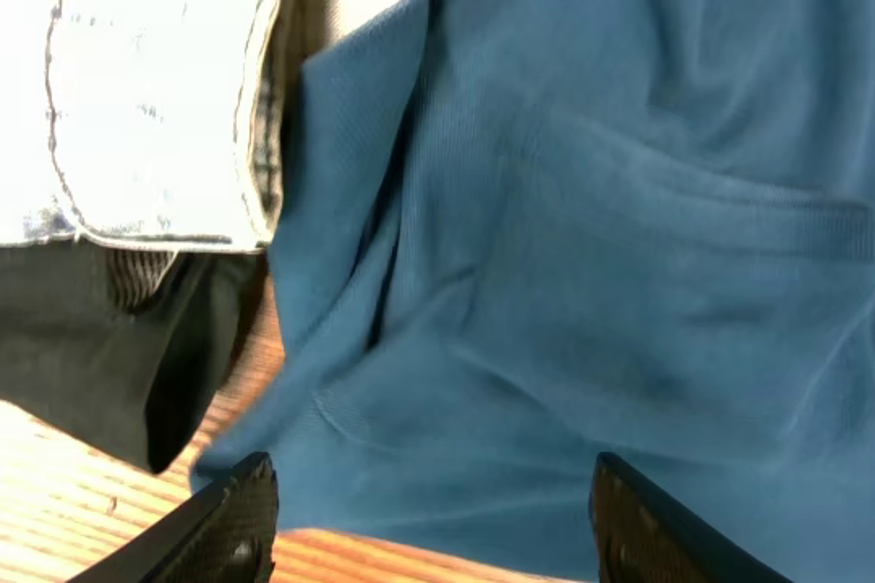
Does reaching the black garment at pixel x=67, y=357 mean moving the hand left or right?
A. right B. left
B. left
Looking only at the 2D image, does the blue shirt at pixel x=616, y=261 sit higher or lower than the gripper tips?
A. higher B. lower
A. higher
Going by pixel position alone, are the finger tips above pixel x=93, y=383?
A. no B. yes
A. no
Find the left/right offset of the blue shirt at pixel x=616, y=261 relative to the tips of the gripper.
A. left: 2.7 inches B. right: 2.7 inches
B. right: 2.7 inches
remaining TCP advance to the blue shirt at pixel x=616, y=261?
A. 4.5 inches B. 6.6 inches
A. 4.5 inches
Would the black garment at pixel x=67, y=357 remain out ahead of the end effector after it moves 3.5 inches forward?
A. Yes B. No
B. No
